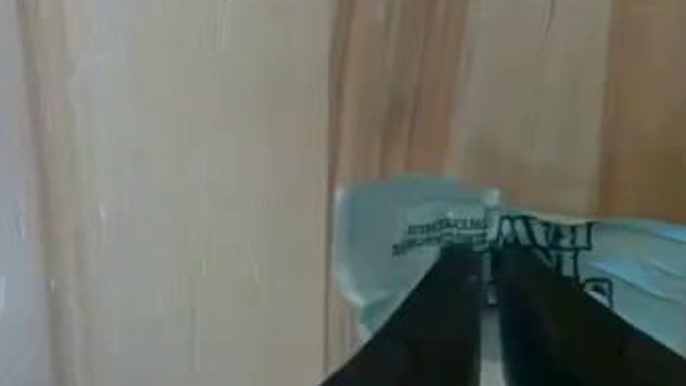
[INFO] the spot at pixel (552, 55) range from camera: 0.094 m
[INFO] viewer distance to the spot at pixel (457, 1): 0.096 m
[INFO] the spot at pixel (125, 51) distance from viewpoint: 0.113 m
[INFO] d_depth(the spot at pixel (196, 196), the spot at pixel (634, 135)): 0.024 m
